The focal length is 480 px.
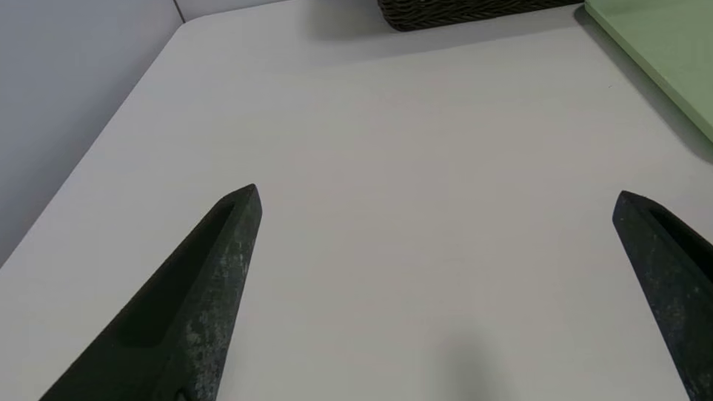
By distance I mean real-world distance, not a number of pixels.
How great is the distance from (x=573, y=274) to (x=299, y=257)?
13.7 centimetres

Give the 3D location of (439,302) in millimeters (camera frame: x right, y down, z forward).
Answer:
(38, 47, 214)

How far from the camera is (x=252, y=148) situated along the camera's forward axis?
351 mm

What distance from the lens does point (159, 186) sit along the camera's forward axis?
33.9 centimetres

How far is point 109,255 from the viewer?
0.962 ft

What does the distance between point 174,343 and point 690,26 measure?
42.9 centimetres

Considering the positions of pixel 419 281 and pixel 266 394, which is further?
pixel 419 281

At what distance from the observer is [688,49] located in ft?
1.063

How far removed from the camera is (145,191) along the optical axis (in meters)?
0.339

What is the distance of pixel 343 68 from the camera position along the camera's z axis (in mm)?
421

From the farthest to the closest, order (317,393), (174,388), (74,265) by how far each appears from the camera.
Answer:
(74,265) > (317,393) > (174,388)

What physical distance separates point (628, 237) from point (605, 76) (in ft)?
0.857

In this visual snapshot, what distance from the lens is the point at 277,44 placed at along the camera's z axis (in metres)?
0.494

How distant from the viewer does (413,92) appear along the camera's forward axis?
36.4 cm

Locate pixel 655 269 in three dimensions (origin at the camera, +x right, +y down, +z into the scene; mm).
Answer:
(65, 15, 97)

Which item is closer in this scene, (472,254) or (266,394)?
(266,394)

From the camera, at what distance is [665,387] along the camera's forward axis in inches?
6.37

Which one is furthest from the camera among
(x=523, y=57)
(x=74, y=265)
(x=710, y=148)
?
(x=523, y=57)

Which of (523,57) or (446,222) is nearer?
(446,222)

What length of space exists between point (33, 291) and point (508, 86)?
327 mm

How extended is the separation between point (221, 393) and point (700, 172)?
0.261 metres

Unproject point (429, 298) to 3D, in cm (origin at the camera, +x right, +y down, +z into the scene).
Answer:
(3.4, 4.5, 21.7)

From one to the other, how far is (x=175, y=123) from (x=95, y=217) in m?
0.112
